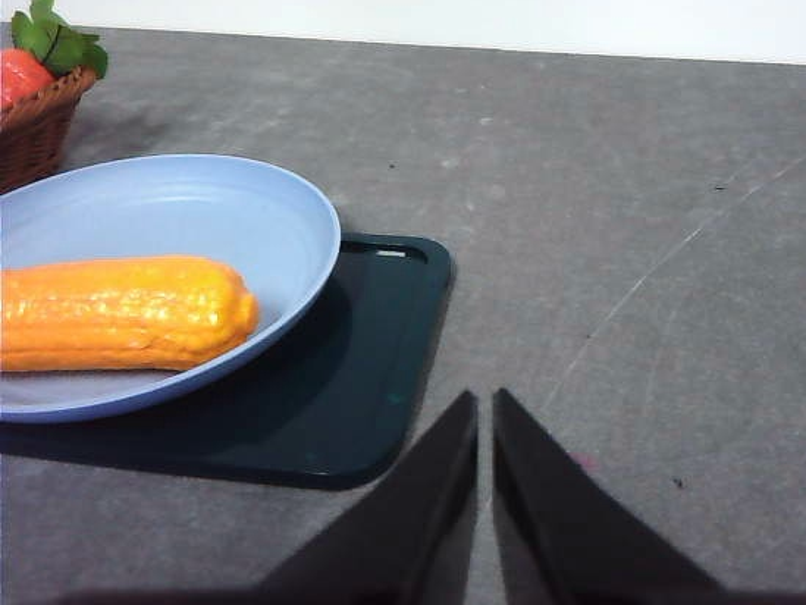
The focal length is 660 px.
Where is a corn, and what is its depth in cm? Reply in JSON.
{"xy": [125, 313], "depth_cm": 26.2}
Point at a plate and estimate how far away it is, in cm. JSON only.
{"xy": [204, 201], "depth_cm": 38.4}
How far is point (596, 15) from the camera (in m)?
0.648
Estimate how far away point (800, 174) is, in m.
0.462
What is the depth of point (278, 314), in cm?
31.3
